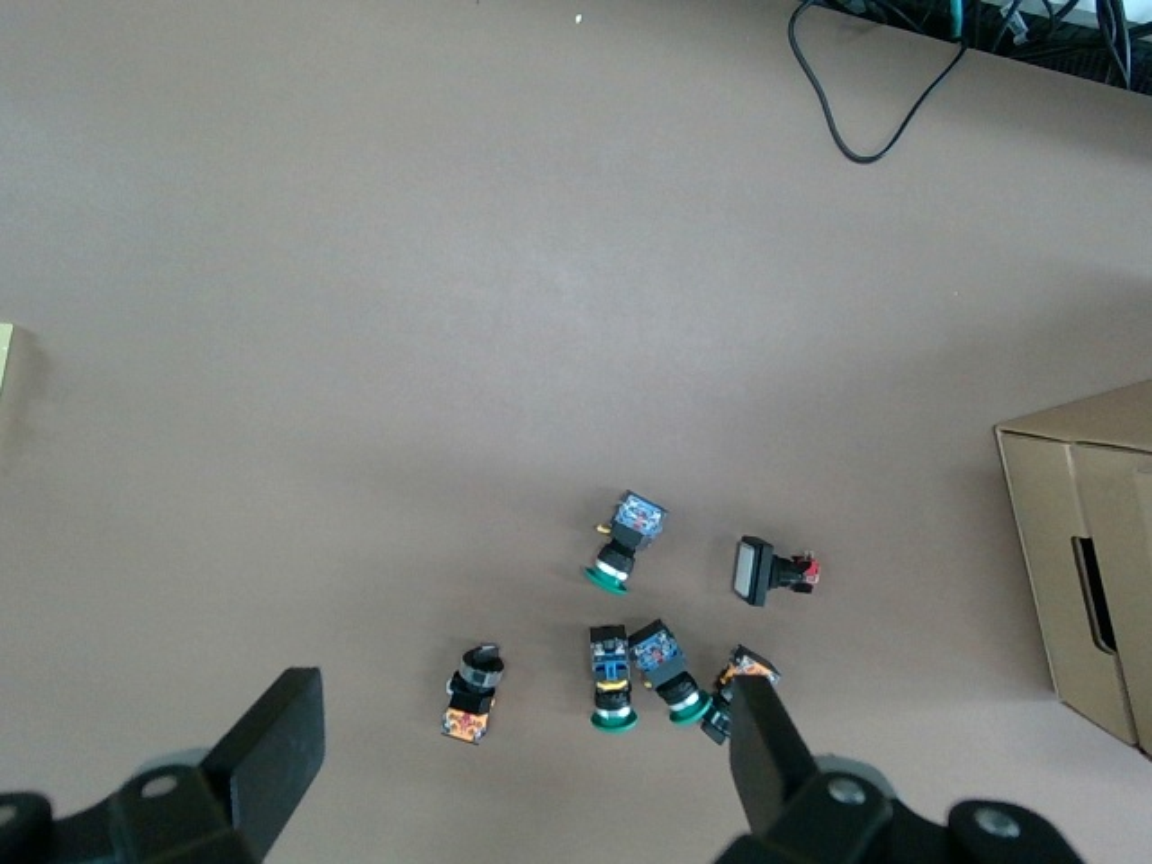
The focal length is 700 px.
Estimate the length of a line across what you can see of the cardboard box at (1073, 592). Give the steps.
Actual size: about 24.5 cm
Edges: (1073, 404), (1073, 708)
Size in the image = 708 - 404 = 304 px
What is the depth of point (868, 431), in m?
0.568
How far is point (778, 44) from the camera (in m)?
0.546
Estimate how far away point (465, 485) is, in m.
0.570
